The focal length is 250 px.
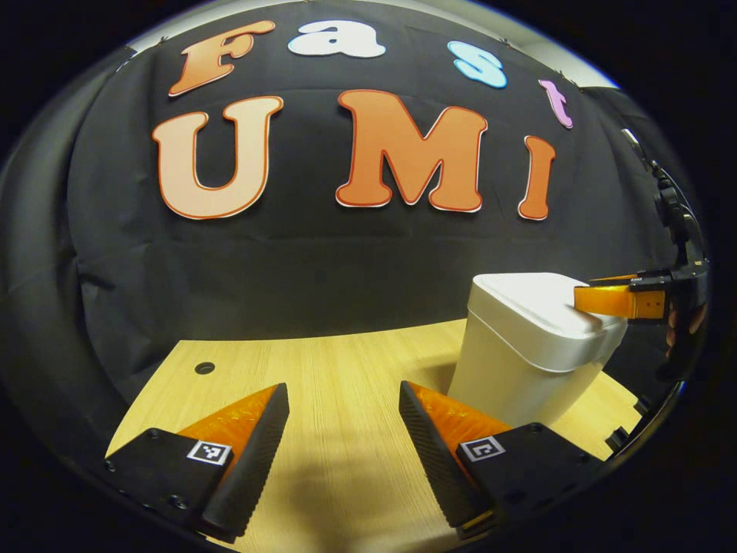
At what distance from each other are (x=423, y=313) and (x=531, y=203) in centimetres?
51.0

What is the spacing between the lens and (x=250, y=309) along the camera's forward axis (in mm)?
553

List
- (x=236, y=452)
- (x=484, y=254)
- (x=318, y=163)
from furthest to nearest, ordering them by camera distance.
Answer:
1. (x=484, y=254)
2. (x=318, y=163)
3. (x=236, y=452)

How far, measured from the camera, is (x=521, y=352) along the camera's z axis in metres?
0.216

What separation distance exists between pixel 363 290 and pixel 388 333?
17.2 centimetres

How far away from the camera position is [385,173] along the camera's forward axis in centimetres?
48.5

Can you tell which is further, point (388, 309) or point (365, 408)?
point (388, 309)

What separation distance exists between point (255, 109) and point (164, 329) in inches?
26.55

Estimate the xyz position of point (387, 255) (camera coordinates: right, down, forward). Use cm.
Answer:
(4.5, -5.6, 57.4)

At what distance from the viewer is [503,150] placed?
509mm

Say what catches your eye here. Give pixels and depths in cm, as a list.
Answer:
- wooden table (339, 369): 53.1 cm
- white desktop bin (523, 369): 21.0 cm

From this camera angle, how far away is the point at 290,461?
0.910ft

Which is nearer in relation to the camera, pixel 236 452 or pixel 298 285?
pixel 236 452

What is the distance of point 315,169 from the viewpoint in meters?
0.449

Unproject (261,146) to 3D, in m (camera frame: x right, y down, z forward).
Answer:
(-0.206, -0.304, 0.399)

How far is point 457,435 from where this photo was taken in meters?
0.084

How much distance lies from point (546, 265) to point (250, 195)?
0.936 m

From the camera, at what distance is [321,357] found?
564mm
